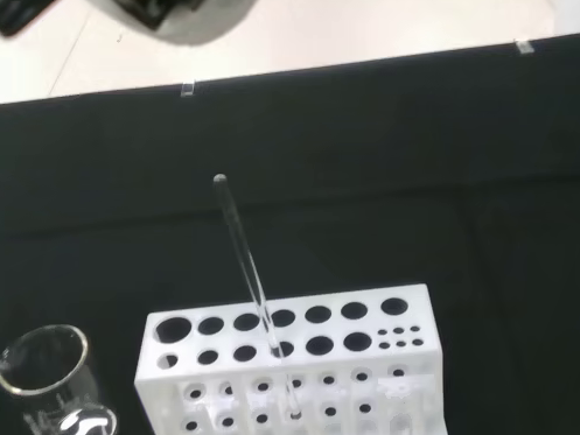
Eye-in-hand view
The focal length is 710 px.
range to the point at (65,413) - 54.7 cm.
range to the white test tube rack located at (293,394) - 55.7 cm.
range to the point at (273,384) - 54.2 cm.
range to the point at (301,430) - 57.3 cm.
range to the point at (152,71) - 242.6 cm.
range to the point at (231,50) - 247.8 cm.
